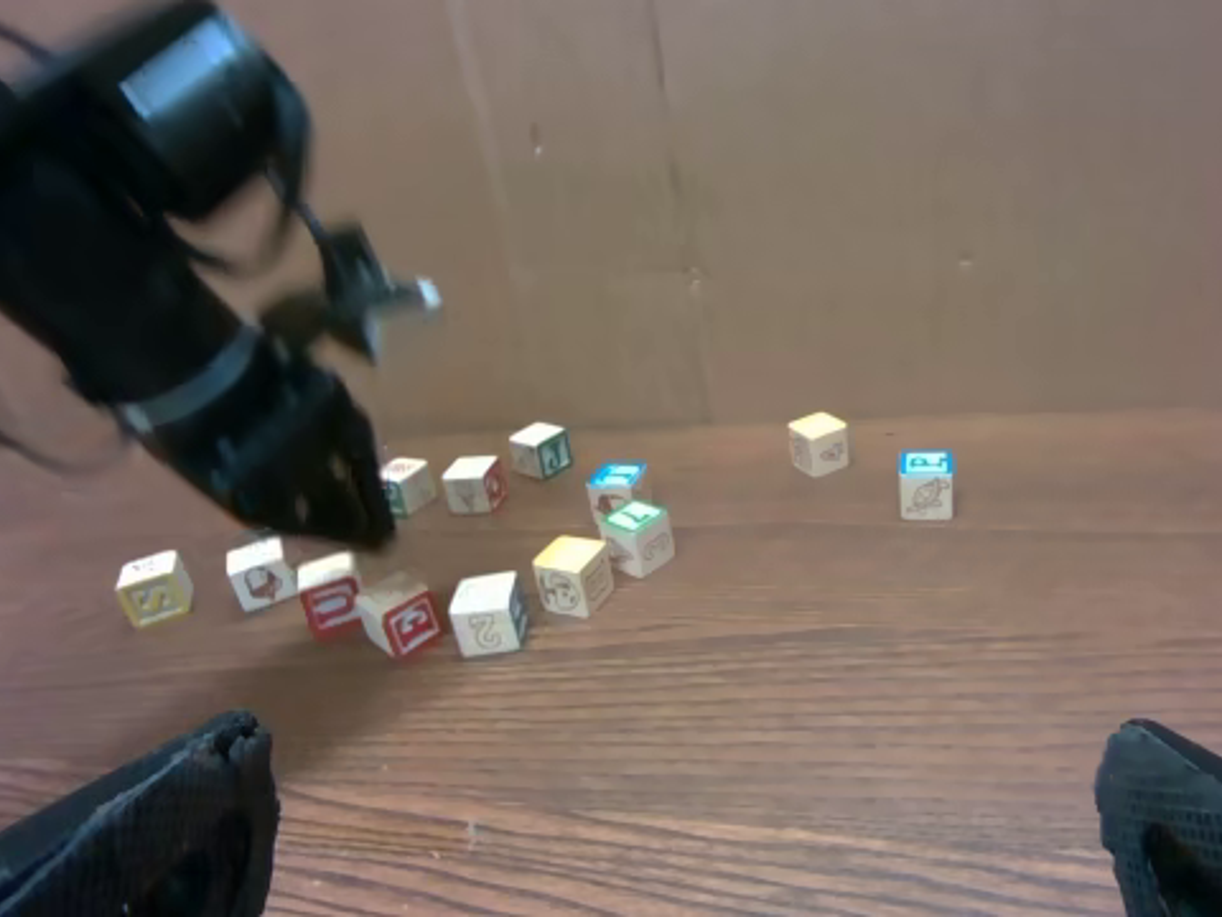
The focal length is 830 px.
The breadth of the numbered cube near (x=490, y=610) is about 1.4 inches.
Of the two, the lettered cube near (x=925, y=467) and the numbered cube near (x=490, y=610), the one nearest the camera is the numbered cube.
